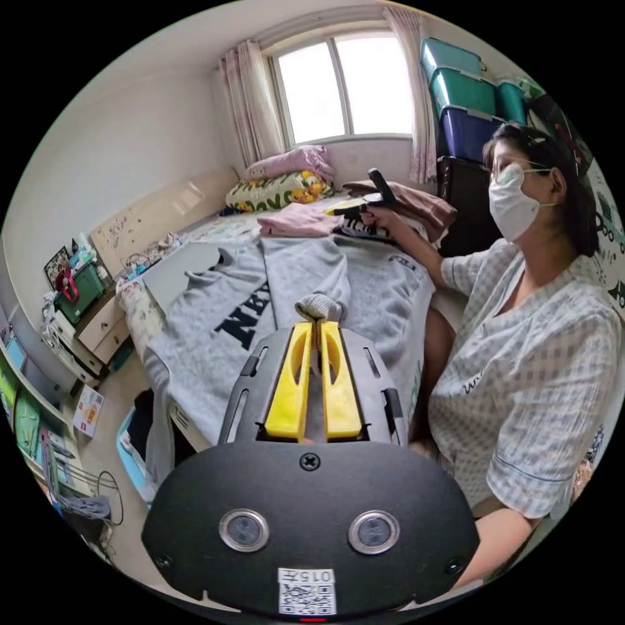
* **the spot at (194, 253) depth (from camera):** 1.13 m
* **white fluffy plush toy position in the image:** no white fluffy plush toy in view
